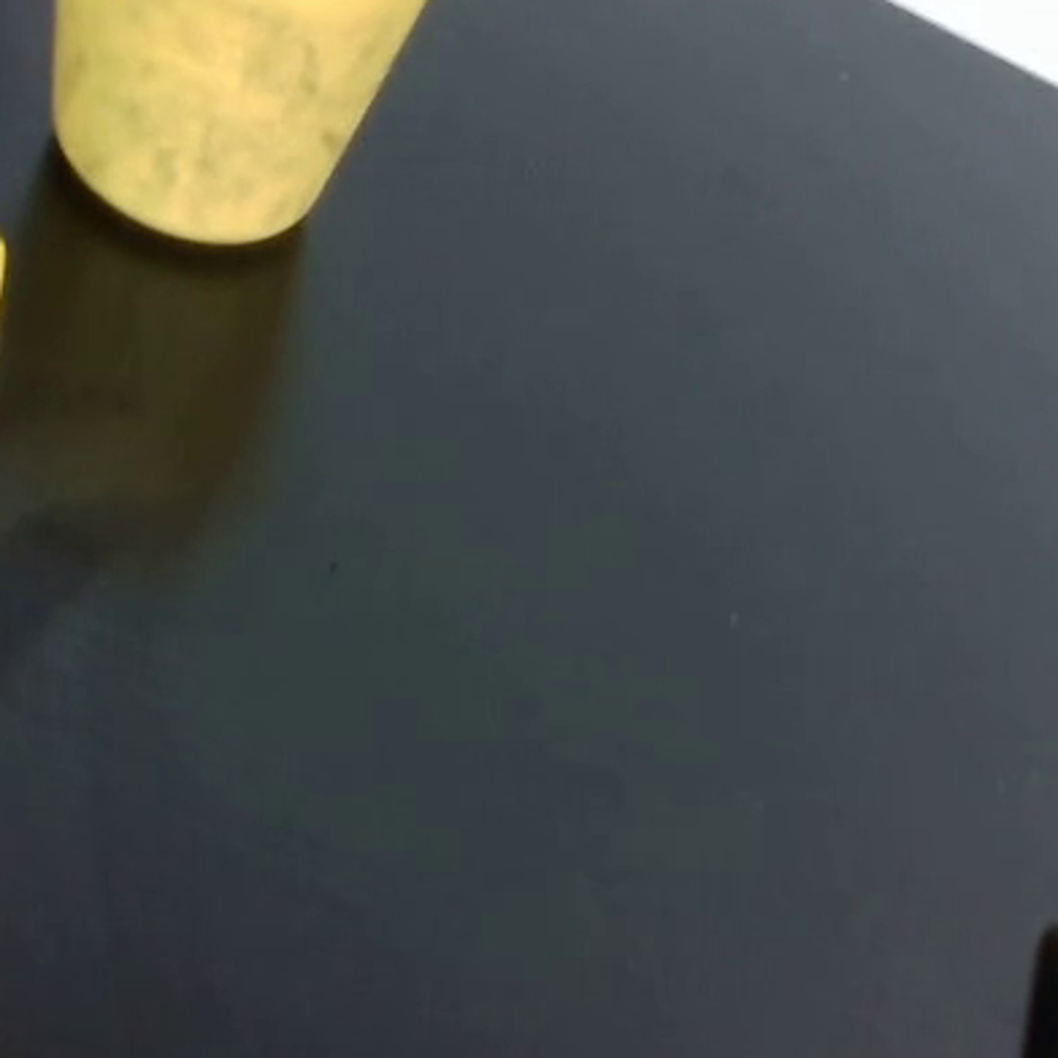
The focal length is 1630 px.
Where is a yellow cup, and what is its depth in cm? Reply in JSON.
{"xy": [234, 55], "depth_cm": 32.4}
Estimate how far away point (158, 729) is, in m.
0.278
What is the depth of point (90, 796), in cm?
26.6
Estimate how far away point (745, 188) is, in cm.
45.8
